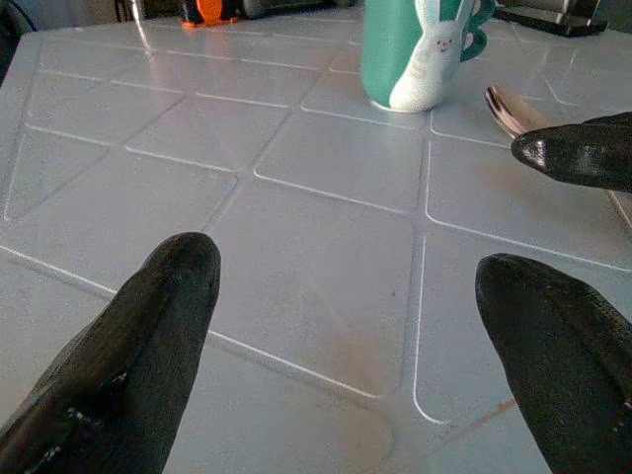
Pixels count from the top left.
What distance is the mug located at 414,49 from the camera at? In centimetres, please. 27.6 cm from the camera.
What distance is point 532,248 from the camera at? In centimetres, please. 19.5 cm from the camera.
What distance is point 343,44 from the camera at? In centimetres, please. 47.4 cm from the camera.
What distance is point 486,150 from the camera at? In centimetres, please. 27.1 cm from the camera.
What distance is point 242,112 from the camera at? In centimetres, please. 32.3 cm from the camera.
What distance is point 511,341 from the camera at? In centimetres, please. 8.5 cm from the camera.
